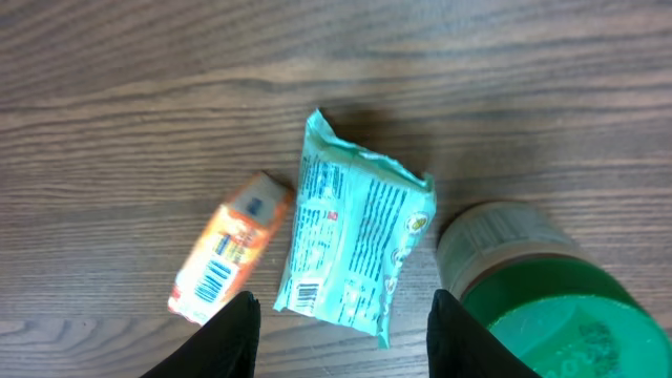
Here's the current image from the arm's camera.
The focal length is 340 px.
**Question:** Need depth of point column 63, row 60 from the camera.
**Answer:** 195 millimetres.

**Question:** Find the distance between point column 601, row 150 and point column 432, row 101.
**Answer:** 87 millimetres.

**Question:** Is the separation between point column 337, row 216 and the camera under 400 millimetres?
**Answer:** Yep.

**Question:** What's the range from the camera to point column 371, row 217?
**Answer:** 161 millimetres.

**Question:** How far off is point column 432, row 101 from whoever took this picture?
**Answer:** 173 millimetres.

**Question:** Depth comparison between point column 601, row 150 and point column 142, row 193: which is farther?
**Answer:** Point column 142, row 193.

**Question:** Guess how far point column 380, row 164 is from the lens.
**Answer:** 156 millimetres.

